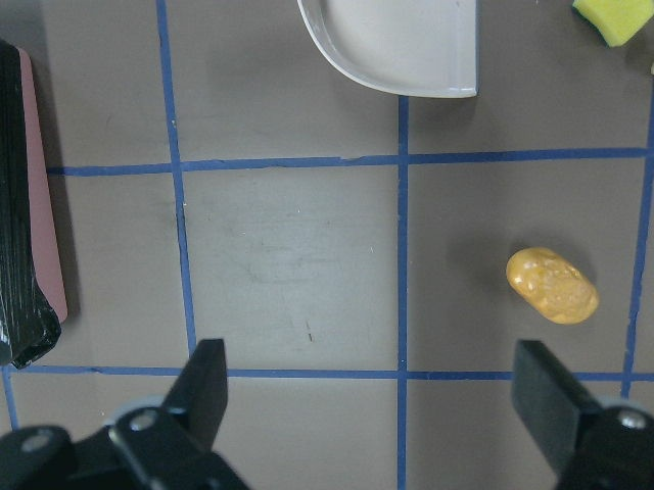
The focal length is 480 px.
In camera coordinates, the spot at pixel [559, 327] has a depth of 0.50 m.
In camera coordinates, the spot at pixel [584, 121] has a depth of 0.46 m.
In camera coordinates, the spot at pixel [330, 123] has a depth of 0.48 m.
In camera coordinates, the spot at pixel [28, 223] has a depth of 0.48 m.
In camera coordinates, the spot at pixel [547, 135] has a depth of 0.46 m.
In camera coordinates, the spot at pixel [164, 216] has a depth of 0.51 m.
